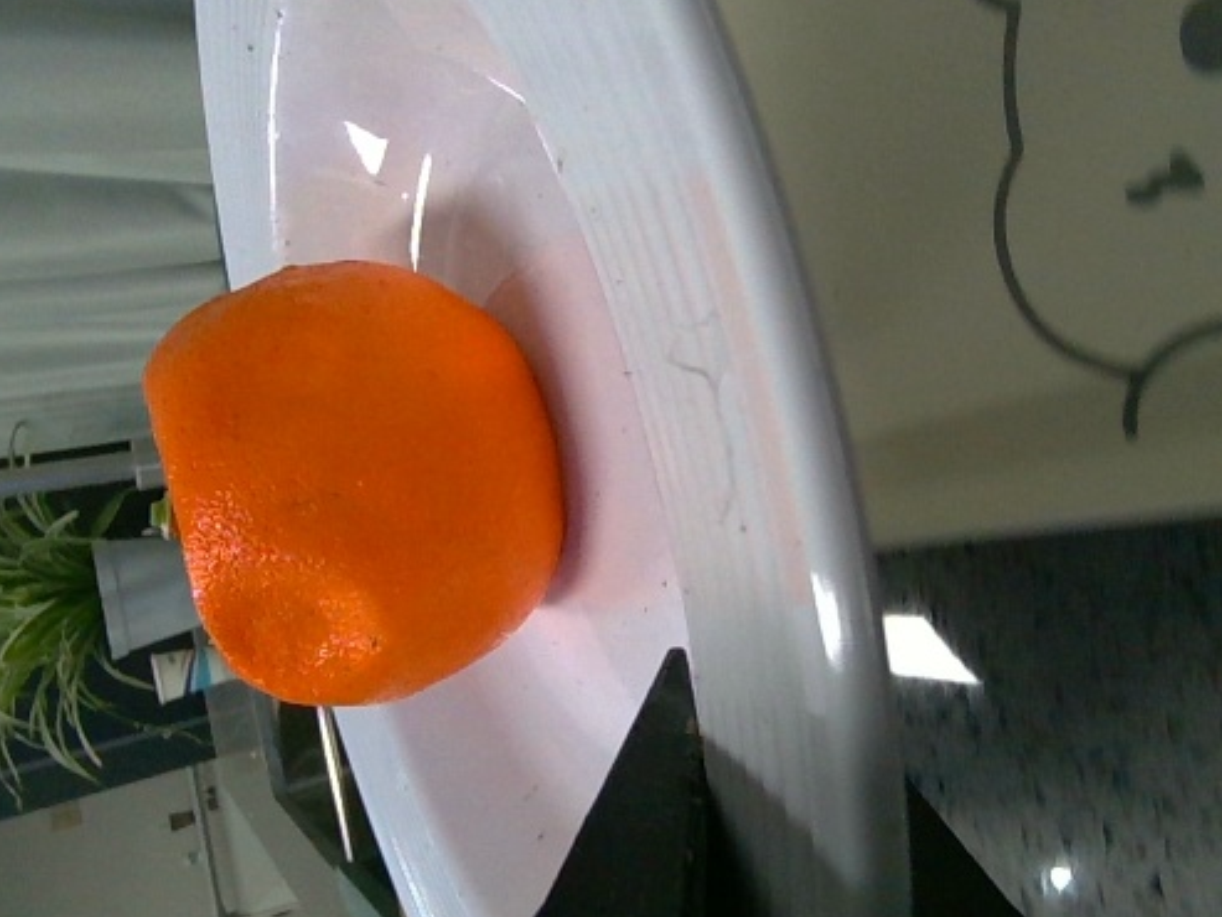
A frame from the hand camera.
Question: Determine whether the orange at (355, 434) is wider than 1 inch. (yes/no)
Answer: Yes

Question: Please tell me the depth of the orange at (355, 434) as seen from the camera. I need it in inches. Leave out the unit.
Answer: 5.4

